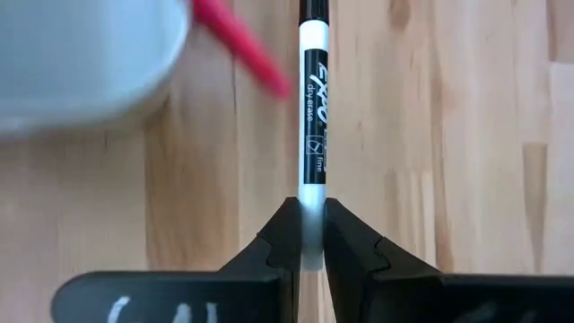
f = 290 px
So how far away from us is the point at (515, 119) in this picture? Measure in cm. That's 23 cm.
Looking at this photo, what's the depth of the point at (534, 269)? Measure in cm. Approximately 23 cm.
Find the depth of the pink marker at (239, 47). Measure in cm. About 15 cm from the camera.
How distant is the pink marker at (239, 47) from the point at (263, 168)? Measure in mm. I get 63 mm.
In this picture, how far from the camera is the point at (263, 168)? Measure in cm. I'd estimate 15 cm.
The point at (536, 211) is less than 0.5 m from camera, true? yep
